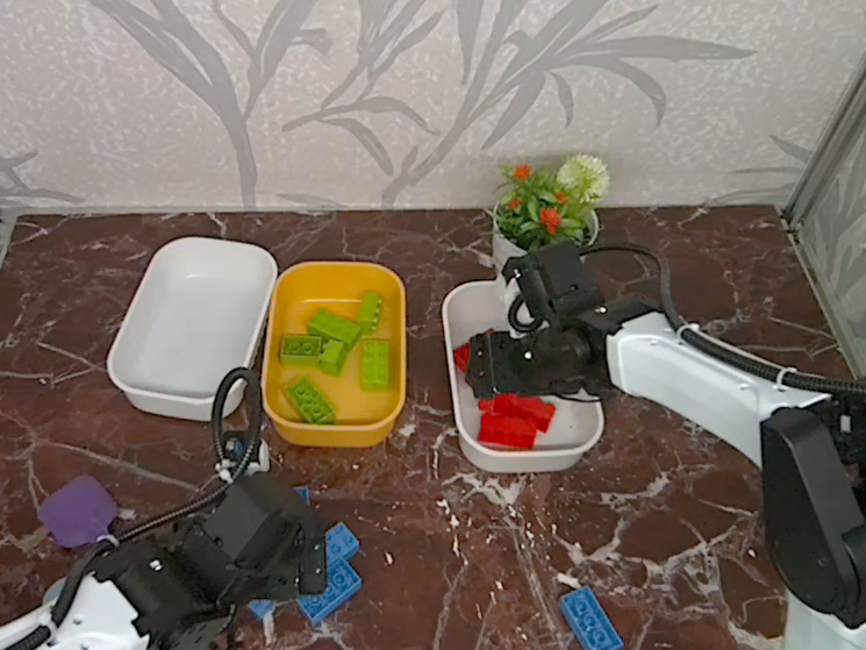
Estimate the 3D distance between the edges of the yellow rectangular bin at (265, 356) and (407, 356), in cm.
17.4
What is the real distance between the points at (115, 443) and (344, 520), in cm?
28.9
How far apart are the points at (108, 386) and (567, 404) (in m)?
0.54
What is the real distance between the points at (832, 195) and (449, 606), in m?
0.80
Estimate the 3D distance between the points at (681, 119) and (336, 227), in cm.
49.4
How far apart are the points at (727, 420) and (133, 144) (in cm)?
86.5
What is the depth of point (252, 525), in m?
0.64
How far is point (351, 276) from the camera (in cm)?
108.0
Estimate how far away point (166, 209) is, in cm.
125.1
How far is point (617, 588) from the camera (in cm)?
89.1
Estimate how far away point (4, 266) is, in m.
1.18
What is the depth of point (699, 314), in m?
1.10
